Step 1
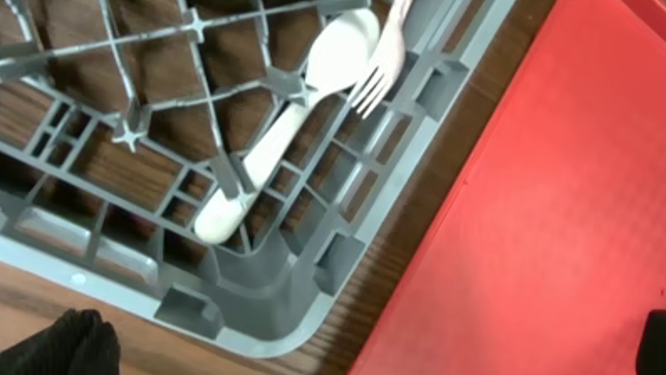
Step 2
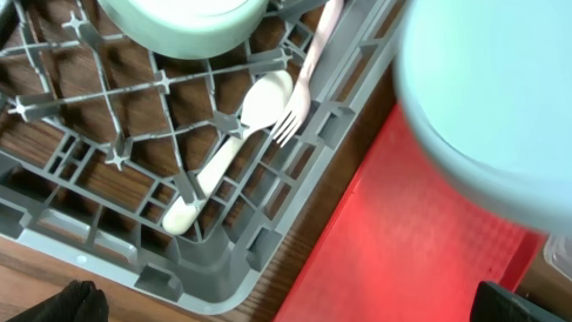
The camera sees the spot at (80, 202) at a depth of 29.6 cm.
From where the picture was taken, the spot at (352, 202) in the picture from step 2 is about 38.7 cm away.
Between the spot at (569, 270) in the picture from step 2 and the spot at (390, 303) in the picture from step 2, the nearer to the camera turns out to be the spot at (390, 303) in the picture from step 2.
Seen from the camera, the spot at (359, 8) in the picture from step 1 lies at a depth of 29.1 cm.
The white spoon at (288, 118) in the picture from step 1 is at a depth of 31.2 cm.
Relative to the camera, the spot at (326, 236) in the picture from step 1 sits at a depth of 27.9 cm.
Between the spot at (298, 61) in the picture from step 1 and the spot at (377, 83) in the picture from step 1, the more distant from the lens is the spot at (298, 61) in the picture from step 1.
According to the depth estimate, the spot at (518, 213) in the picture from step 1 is 40.0 cm from the camera.
